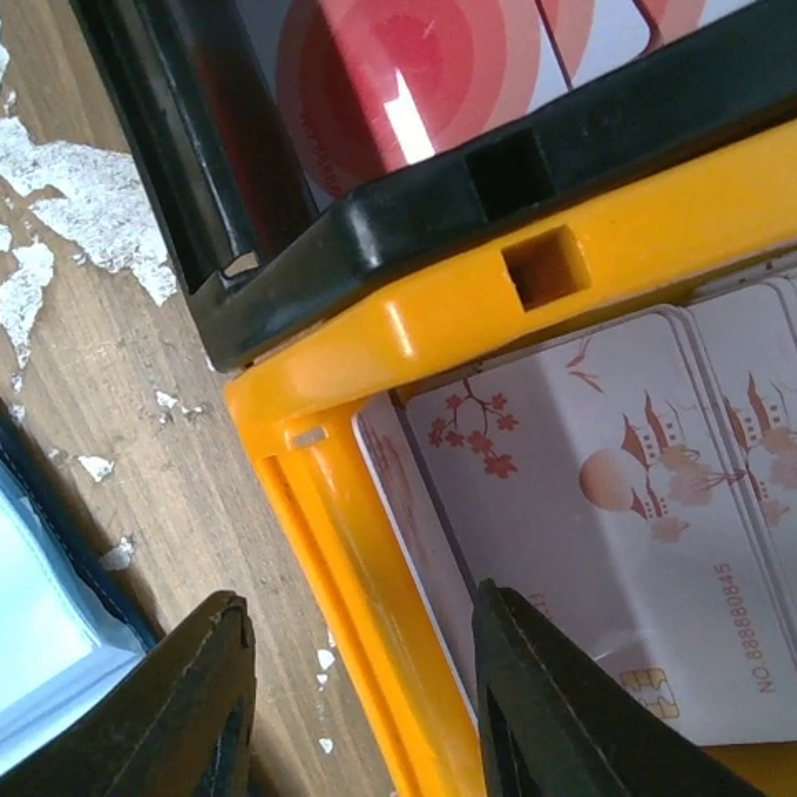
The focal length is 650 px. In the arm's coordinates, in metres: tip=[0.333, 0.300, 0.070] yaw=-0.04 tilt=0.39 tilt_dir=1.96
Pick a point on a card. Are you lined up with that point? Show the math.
Card: at (581, 480)
Going straight down, the gripper lands at: (373, 600)
Error right in the image ≈ 0.036 m
Error up in the image ≈ 0.013 m
Image right, in the arm's axes = (cos(yaw), sin(yaw)) = (cos(-0.04), sin(-0.04)) = (0.999, -0.040)
Image up, in the arm's axes = (-sin(yaw), cos(yaw)) = (0.040, 0.999)
Move = error right × image right + error up × image up = 0.036 × (0.999, -0.040) + 0.013 × (0.040, 0.999) = (0.036, 0.012) m
Goal = tip + move = (0.333, 0.300) + (0.036, 0.012) = (0.369, 0.312) m
Length of the move = √(0.036² + 0.012²) = 0.038 m
Lined up (within 0.02 m)? 0.038 ≥ 0.02, so no
